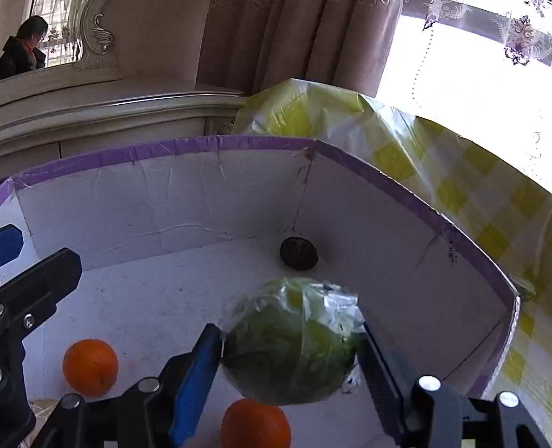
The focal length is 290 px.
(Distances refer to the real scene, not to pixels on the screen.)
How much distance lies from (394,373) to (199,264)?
0.773 ft

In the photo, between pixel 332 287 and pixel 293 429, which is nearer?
pixel 332 287

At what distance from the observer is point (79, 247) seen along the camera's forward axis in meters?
0.23

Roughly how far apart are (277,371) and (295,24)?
556 mm

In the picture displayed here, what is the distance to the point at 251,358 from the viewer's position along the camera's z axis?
92mm

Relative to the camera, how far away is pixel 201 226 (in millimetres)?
292

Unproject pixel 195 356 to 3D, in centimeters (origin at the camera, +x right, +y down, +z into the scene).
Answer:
(-2.8, 4.4, 8.7)

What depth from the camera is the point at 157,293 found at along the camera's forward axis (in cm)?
24.0

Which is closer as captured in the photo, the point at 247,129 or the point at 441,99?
the point at 247,129

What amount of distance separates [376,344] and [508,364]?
0.947 feet

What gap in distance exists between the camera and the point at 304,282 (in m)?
0.10

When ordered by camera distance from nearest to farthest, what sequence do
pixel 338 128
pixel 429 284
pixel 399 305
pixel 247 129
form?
pixel 429 284, pixel 399 305, pixel 247 129, pixel 338 128

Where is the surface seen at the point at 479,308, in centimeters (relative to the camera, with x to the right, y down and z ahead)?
(14.4, 5.6, 15.9)

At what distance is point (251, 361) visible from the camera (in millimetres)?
92

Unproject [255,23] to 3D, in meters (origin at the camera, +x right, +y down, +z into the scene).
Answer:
(-0.057, -0.498, 0.577)

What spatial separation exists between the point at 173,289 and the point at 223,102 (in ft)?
1.29

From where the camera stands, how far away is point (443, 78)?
476 mm

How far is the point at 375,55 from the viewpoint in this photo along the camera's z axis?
0.42m

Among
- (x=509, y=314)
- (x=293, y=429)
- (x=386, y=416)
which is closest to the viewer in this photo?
(x=386, y=416)

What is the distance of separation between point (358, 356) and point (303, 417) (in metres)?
0.11

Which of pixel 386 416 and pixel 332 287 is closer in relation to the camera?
pixel 386 416

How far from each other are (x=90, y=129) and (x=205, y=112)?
0.22 m

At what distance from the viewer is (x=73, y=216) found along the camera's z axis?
0.21m
